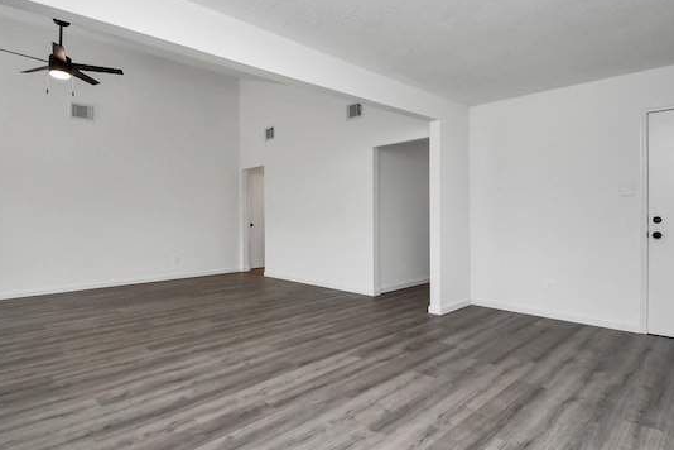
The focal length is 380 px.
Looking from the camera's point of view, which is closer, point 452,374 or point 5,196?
point 452,374

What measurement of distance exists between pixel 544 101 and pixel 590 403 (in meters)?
3.38

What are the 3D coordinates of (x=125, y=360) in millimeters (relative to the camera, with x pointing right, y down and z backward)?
(-1864, 1193, -3421)

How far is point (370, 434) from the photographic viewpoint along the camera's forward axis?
2267 millimetres

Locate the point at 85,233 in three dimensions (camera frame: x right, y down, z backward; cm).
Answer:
(-421, 13, -642)

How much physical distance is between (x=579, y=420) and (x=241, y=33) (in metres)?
3.47

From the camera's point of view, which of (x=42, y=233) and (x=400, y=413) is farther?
(x=42, y=233)

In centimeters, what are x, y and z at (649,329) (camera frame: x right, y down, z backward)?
(320, 106, -398)

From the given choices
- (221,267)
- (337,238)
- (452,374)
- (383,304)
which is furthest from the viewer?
(221,267)

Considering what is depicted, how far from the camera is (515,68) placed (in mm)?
3807

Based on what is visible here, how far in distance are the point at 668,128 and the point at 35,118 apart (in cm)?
832

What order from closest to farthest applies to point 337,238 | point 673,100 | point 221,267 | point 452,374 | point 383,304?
point 452,374
point 673,100
point 383,304
point 337,238
point 221,267

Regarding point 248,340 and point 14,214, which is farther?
point 14,214

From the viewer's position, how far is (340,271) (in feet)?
20.8

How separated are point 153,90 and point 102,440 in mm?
6529

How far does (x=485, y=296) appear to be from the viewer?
5.18m

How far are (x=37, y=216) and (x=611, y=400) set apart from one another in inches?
293

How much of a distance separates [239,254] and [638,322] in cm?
694

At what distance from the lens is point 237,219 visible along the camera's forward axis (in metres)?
8.47

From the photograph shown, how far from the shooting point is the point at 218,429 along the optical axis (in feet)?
7.65

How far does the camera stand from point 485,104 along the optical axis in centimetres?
505

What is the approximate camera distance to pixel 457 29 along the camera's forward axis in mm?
2977

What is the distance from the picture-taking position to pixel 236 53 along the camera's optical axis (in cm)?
284
